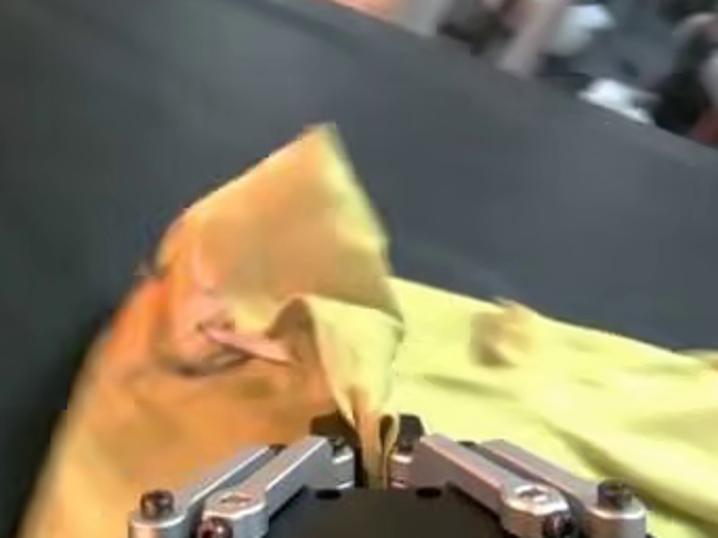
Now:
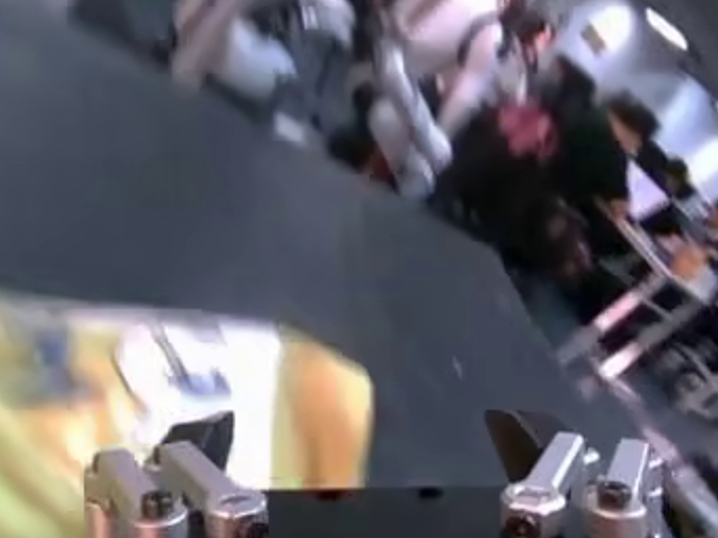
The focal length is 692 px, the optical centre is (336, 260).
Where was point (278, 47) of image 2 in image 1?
[593, 0]
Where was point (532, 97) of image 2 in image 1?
out of view
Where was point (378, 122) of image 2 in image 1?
[717, 74]
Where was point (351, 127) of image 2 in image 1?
[675, 76]
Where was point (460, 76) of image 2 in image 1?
out of view
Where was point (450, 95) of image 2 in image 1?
out of view
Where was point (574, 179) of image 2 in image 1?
out of view
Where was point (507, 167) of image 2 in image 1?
out of view
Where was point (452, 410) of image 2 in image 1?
out of view
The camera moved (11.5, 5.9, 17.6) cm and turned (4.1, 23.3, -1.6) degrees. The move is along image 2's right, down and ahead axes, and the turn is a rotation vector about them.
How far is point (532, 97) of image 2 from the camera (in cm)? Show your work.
Match in image 1: out of view, so can't triangulate
Estimated depth ≈ 322.4 cm
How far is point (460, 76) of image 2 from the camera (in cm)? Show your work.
Match in image 1: out of view, so can't triangulate
Estimated depth ≈ 206.9 cm
